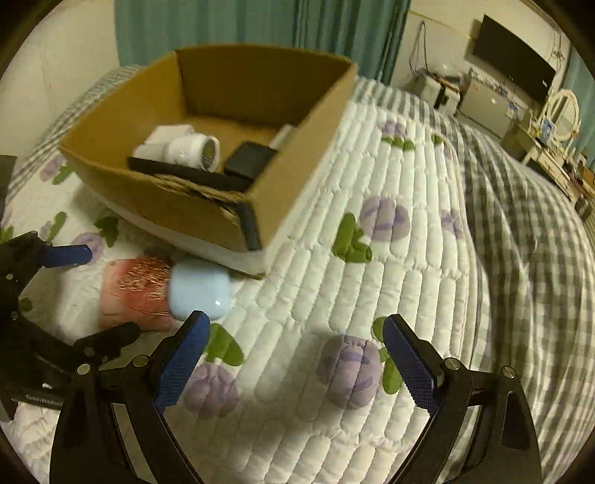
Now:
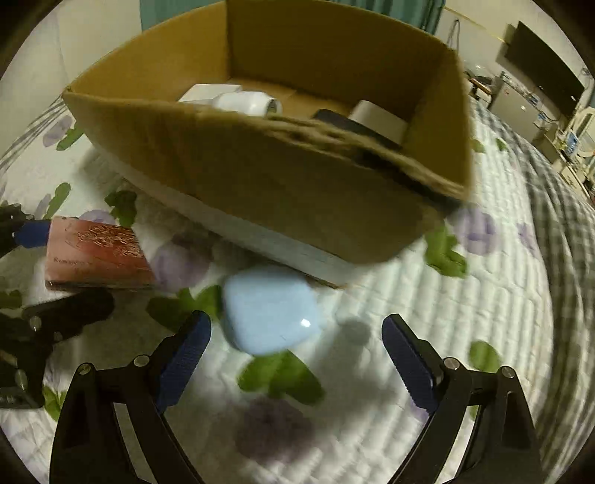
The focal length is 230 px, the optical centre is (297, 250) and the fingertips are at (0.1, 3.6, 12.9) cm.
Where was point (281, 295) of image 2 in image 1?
[199, 282]
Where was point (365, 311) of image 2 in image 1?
[279, 295]
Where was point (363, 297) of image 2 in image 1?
[278, 284]
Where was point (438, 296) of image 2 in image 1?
[342, 280]
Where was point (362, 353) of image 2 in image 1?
[276, 327]
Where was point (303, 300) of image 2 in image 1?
[218, 286]
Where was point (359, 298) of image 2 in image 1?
[276, 285]
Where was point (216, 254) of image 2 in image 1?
[173, 259]
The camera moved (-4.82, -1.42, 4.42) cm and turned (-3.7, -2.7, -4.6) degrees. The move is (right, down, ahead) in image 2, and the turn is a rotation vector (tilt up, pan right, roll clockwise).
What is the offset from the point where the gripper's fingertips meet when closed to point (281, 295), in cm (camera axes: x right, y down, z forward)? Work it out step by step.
In image 1: (199, 282)
Lens distortion: too large to triangulate
Depth ~ 11.5 cm
Right of the camera = (x - centre x) * depth / focal length = (281 - 297) * 11.5 / 230 = -0.8 cm
Down from the camera = (y - centre y) * depth / focal length = (295 - 250) * 11.5 / 230 = 2.2 cm
Offset = (right, down, depth) - fingertips = (-0.8, 2.2, 11.5) - (0.1, 3.6, 12.9) = (-0.9, -1.4, -1.4) cm
Between the fingers? maybe
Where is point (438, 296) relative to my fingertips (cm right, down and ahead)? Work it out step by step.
In image 1: (342, 280)
Lens distortion: too large to triangulate
Depth ~ 12.2 cm
Right of the camera ~ 8.8 cm
Down from the camera ~ 2.9 cm
Offset = (right, down, depth) - fingertips = (8.8, 2.9, 12.2) - (0.1, 3.6, 12.9) = (8.7, -0.7, -0.7) cm
Between the fingers? no
